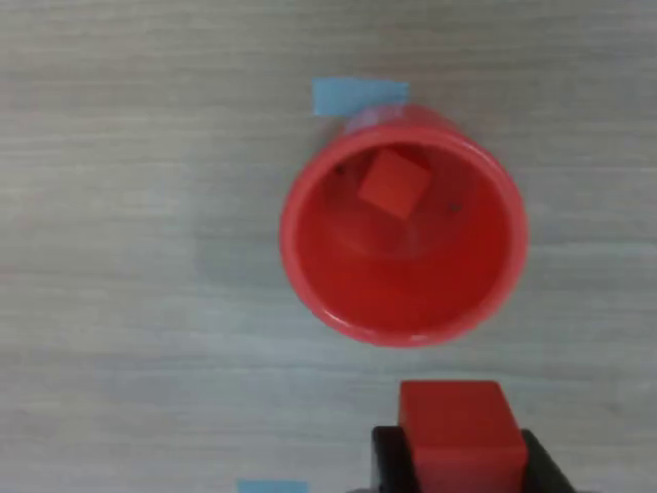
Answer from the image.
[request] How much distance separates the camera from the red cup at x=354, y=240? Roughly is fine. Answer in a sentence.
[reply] The camera depth at the red cup at x=354, y=240 is 32 cm.
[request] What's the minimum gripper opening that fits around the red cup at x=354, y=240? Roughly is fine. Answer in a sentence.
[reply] A gripper closing on the red cup at x=354, y=240 needs an opening of about 9 cm.
